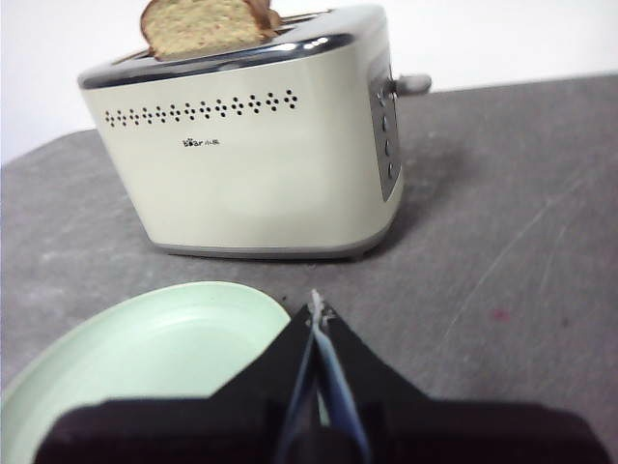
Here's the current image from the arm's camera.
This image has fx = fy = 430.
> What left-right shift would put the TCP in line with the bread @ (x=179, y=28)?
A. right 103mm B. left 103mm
B
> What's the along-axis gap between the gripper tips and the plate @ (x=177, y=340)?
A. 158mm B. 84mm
A
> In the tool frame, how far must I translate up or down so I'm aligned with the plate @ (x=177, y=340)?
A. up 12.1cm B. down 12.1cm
B
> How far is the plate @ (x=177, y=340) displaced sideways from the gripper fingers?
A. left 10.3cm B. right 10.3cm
A
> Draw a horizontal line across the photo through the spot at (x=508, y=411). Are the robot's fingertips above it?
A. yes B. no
A
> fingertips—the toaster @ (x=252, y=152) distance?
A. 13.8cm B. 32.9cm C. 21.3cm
C
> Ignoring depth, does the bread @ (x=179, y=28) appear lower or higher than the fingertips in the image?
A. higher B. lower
A
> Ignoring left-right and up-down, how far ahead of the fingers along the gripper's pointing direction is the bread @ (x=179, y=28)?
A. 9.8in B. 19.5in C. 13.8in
A
